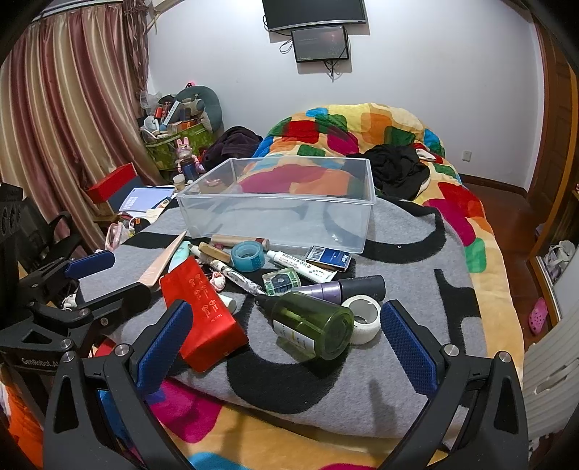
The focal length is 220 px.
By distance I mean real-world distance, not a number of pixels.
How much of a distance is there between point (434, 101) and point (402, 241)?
1741 millimetres

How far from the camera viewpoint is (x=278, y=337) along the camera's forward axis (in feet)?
0.596

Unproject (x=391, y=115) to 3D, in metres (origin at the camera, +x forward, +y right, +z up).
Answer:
(0.767, 0.452, 0.528)

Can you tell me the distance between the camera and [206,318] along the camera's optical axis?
16.9 centimetres

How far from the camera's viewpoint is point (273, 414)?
13.3cm

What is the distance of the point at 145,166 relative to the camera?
1.614 m

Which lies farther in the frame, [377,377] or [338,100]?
[338,100]

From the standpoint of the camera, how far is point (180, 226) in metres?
0.357

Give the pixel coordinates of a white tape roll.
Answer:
(363, 317)

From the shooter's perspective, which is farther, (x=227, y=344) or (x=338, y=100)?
(x=338, y=100)

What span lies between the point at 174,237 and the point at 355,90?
5.562ft

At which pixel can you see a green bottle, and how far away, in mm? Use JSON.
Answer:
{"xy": [311, 326], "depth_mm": 137}

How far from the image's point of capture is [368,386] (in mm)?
135

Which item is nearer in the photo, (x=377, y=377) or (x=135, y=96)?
(x=377, y=377)

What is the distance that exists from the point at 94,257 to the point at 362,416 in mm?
272

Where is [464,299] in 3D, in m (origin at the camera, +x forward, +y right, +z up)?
(0.179, 0.196, -0.065)

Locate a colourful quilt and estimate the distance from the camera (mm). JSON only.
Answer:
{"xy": [362, 125], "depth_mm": 813}

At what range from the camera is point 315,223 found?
0.252 meters

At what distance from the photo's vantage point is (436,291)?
0.196 m

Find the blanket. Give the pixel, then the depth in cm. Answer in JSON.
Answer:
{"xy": [415, 260], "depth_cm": 23.8}

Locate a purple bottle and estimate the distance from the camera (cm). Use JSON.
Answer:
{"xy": [344, 287], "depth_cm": 19.1}

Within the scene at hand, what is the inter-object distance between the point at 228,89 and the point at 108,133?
110.0 centimetres
